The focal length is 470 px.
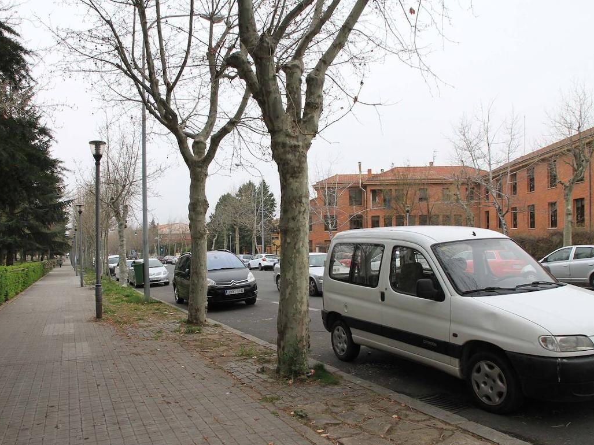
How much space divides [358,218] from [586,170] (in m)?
26.4

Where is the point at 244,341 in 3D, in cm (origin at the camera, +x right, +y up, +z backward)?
(-89, -204, -807)

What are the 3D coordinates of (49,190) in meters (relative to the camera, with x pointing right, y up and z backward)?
(-5.91, 0.77, -11.19)

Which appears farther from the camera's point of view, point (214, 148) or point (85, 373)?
point (214, 148)

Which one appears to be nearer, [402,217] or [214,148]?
[214,148]

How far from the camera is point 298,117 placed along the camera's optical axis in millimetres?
5806

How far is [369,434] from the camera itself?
13.1 feet

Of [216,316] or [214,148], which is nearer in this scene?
[214,148]

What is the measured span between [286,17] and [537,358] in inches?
209

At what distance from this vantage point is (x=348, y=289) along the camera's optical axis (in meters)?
6.48

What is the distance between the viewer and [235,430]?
13.2 feet

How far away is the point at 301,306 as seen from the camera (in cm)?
558

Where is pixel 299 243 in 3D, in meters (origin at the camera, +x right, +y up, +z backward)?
(0.03, -0.25, -5.59)

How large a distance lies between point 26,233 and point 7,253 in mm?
1987

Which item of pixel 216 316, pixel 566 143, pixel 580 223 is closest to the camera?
pixel 216 316

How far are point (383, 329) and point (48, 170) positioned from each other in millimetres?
7807

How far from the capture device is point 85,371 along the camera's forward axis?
6136mm

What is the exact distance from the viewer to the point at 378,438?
3897mm

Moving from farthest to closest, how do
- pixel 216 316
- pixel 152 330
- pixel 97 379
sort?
1. pixel 216 316
2. pixel 152 330
3. pixel 97 379

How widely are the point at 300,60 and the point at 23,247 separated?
3579 cm

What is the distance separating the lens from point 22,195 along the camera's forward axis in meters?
8.96

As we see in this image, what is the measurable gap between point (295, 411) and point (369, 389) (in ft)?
3.61

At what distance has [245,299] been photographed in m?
13.6
